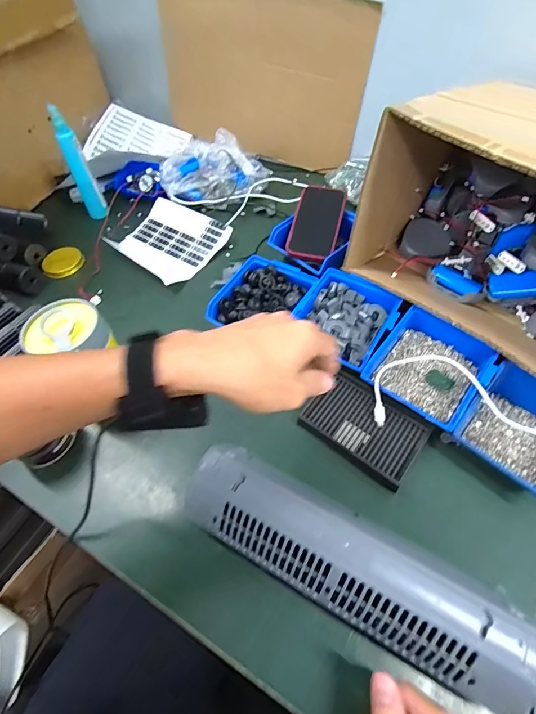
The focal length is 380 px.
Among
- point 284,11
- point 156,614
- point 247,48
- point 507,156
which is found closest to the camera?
point 507,156

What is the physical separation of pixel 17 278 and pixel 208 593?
56.8cm

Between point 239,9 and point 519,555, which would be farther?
point 239,9

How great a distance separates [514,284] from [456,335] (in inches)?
4.22

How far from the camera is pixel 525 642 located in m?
0.30

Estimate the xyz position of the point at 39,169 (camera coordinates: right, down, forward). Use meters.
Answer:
(-0.512, -0.421, 0.804)

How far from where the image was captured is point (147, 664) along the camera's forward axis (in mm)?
480

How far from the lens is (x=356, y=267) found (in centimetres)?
55.4

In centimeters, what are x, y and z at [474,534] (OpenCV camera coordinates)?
(21.8, 18.7, 41.9)

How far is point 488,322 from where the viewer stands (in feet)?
1.63

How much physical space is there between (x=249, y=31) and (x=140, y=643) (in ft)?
3.37

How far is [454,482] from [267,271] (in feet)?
1.20

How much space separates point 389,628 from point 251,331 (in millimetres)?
269

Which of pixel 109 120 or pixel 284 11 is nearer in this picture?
pixel 284 11

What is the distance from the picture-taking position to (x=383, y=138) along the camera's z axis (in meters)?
0.43

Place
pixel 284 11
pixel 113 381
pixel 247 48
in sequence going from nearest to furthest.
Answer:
1. pixel 113 381
2. pixel 284 11
3. pixel 247 48

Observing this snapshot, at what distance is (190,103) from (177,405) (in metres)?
0.86

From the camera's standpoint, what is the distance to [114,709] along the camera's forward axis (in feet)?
1.46

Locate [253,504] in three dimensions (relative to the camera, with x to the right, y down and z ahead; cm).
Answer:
(-1.4, 13.5, 35.6)

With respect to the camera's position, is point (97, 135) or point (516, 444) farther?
point (97, 135)

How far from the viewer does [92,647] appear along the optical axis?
0.49m

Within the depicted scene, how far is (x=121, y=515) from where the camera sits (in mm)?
435

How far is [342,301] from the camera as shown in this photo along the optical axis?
551 millimetres
